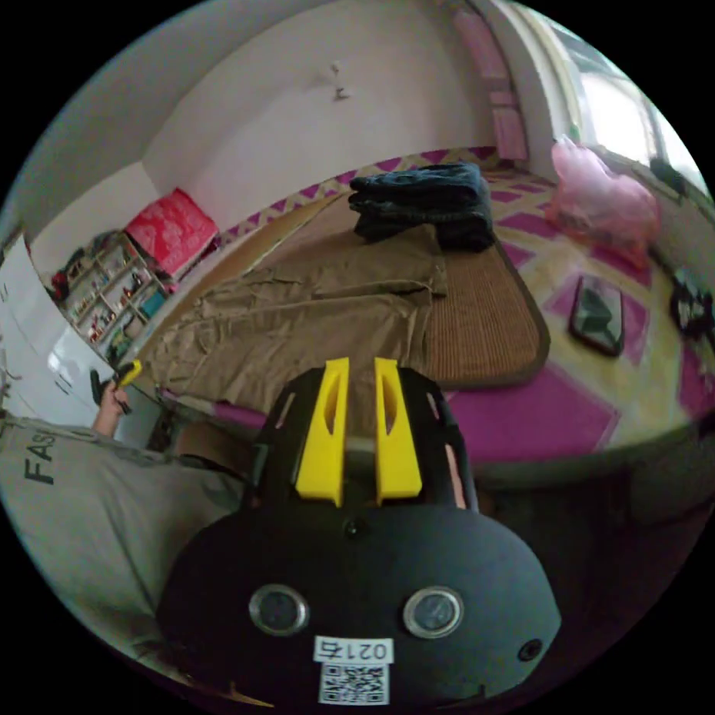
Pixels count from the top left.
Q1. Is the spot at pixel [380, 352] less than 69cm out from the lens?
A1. Yep.

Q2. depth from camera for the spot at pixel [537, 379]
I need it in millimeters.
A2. About 215mm.

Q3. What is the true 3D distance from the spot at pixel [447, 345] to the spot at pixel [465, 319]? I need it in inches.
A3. About 2.3in.

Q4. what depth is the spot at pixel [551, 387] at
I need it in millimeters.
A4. About 202mm.

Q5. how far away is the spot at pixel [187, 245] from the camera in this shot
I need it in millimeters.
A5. About 1966mm.

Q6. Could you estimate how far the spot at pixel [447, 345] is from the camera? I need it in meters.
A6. About 0.293m.

